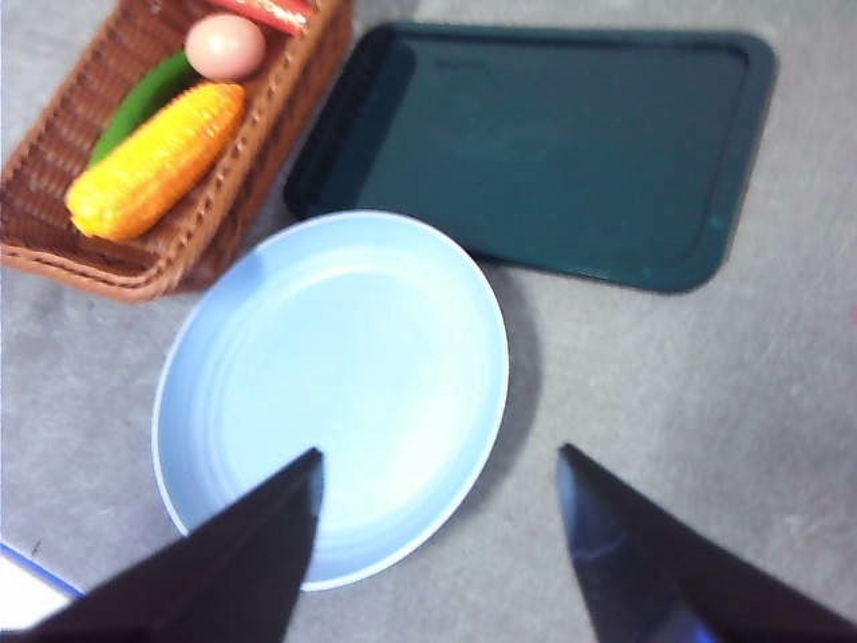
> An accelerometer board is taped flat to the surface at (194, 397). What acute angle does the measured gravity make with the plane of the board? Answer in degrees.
25 degrees.
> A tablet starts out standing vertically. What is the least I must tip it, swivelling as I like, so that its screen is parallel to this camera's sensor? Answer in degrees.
59 degrees.
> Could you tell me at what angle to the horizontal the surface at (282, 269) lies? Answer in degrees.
51 degrees.
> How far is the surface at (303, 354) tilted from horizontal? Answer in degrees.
1 degree.
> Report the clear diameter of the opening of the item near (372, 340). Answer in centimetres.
18.8 centimeters.
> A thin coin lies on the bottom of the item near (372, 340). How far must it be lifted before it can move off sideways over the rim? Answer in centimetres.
2.7 centimeters.
